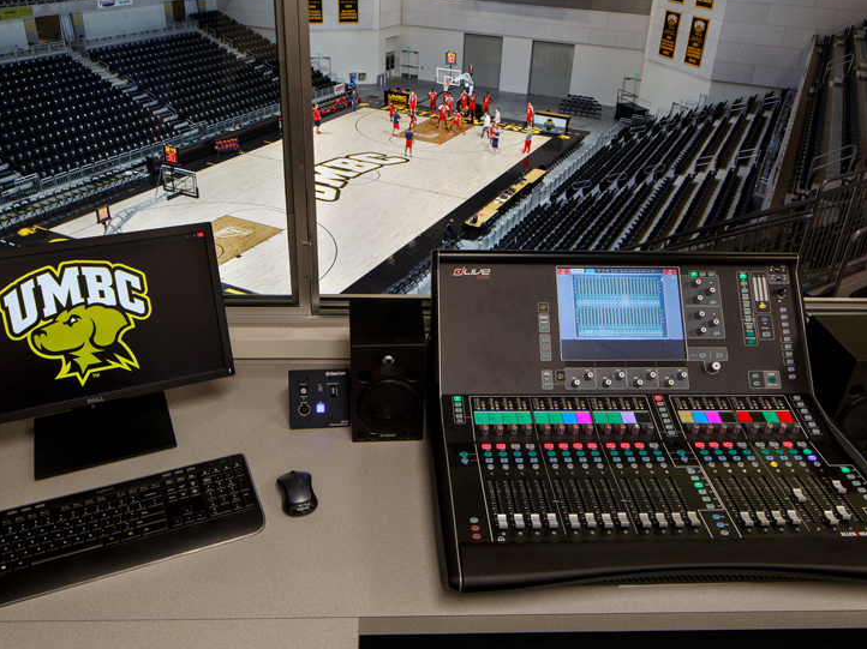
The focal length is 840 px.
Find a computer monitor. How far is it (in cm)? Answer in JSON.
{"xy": [71, 338], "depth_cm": 132.1}
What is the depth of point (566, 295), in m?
1.410
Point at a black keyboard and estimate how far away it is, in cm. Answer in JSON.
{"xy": [109, 532], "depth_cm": 118.9}
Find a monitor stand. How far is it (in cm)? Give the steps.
Pixel: (102, 434)
Opposite edges: (35, 451), (169, 416)
Apparent size = sqrt((169 - 35)**2 + (451 - 416)**2) = 138 px
True size ~ 22.9 cm
Distance from the camera = focal length * true size / apparent size = 840 * 22.9 / 138 = 139.4 cm
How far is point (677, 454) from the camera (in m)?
1.300
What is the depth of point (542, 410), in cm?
135.2
